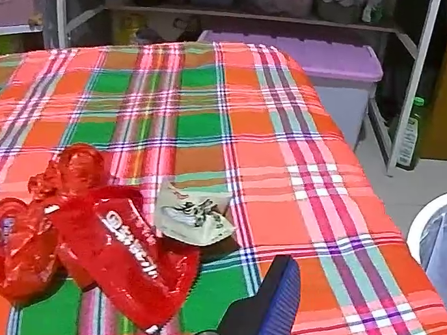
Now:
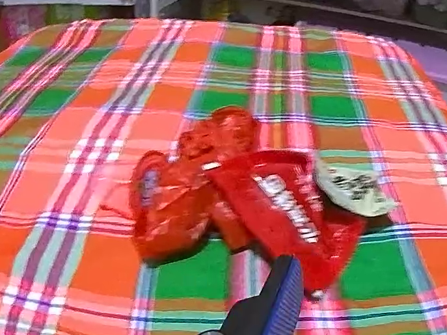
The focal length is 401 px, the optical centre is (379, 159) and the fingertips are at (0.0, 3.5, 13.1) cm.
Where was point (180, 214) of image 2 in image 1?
[31, 258]
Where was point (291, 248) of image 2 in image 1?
[128, 285]
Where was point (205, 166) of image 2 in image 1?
[47, 209]
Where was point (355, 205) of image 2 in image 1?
[194, 233]
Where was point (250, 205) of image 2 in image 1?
[87, 245]
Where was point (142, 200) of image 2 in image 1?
[1, 247]
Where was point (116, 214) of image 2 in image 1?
out of view
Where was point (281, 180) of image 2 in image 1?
[118, 216]
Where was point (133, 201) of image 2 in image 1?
out of view
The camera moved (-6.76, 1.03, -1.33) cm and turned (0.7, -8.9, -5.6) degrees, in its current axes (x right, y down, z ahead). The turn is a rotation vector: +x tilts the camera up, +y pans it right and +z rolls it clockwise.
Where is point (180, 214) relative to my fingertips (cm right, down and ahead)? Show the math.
Same point in image 1: (31, 258)
Lens distortion: too large to triangulate
Depth by eye ≈ 19.8 cm
Right of the camera ≈ -10.8 cm
Down from the camera ≈ 3.0 cm
From the fingertips = (right, down, depth) − fingertips = (-10.8, 3.0, 19.8) − (0.0, 3.5, 13.1) = (-10.8, -0.5, 6.7) cm
Would closing now pinch that exact spot? no
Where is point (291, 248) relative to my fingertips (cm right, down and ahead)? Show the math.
Same point in image 1: (128, 285)
Lens distortion: too large to triangulate
Depth by eye ≈ 21.8 cm
Right of the camera ≈ -5.0 cm
Down from the camera ≈ 5.0 cm
From the fingertips = (right, down, depth) − fingertips = (-5.0, 5.0, 21.8) − (0.0, 3.5, 13.1) = (-5.0, 1.5, 8.7) cm
Would closing now pinch that exact spot? no
